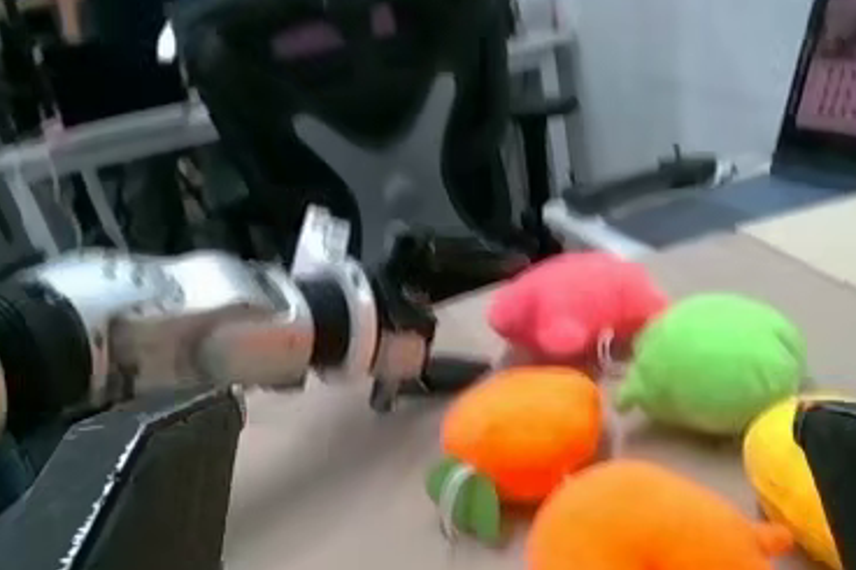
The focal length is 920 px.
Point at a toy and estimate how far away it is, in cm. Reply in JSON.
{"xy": [571, 303], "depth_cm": 53.5}
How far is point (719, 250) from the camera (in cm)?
69.1
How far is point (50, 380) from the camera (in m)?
0.365
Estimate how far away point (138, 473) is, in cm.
7.0
